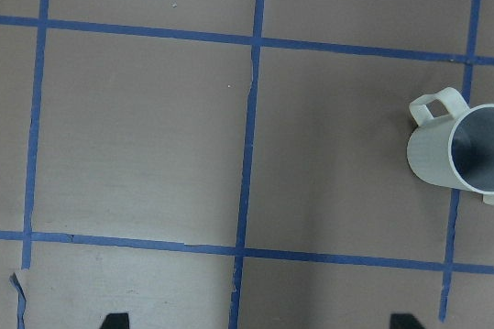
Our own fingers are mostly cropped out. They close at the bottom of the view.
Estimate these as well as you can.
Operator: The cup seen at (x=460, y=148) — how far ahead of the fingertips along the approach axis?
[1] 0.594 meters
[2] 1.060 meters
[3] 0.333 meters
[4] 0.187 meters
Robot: 3
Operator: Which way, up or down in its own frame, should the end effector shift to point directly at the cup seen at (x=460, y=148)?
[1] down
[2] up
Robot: 2
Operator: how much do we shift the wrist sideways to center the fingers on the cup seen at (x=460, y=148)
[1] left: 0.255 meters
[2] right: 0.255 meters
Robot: 2
